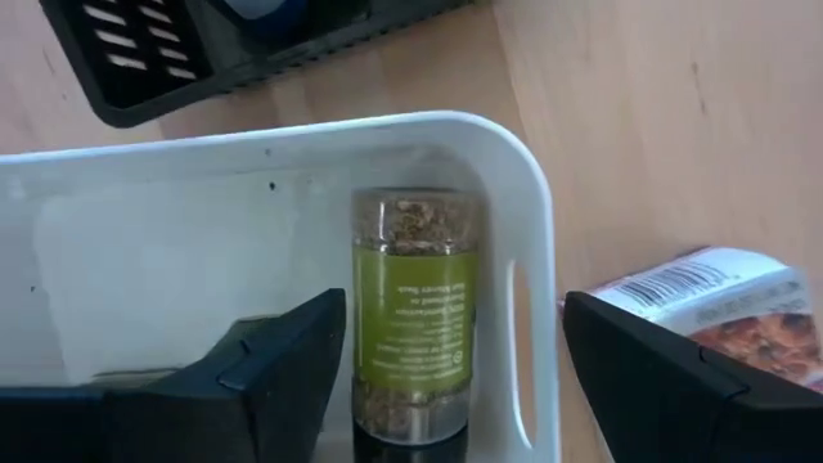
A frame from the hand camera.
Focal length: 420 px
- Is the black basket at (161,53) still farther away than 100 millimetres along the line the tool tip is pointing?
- no
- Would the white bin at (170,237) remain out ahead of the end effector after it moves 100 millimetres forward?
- no
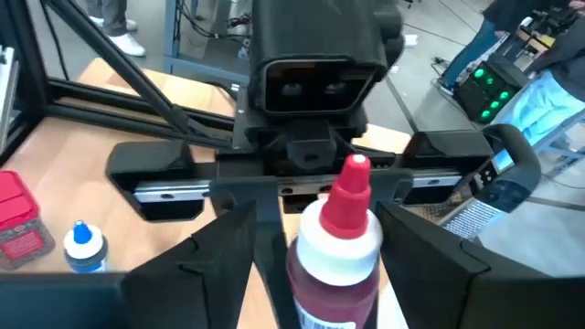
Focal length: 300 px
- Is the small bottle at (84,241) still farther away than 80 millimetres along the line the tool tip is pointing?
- yes
